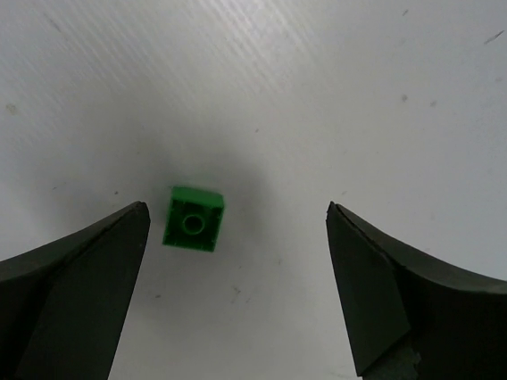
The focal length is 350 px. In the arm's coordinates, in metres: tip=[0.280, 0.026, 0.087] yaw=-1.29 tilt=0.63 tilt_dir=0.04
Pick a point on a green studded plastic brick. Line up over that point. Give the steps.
Green studded plastic brick: at (195, 210)
Where the gripper would land: (221, 164)
Error right in the picture ≈ -0.018 m
Error up in the picture ≈ -0.022 m
Picture right, in the arm's axes = (cos(yaw), sin(yaw)) = (cos(-1.29), sin(-1.29)) = (0.277, -0.961)
Picture up, in the arm's axes = (-sin(yaw), cos(yaw)) = (0.961, 0.277)
Move = error right × picture right + error up × picture up = -0.018 × (0.277, -0.961) + (-0.022) × (0.961, 0.277) = (-0.026, 0.011) m
Target = tip + move = (0.280, 0.026) + (-0.026, 0.011) = (0.254, 0.037) m
Distance to move = √((-0.026)² + 0.011²) = 0.028 m
Lined up before moving (within 0.02 m)? 0.028 ≥ 0.02, so no
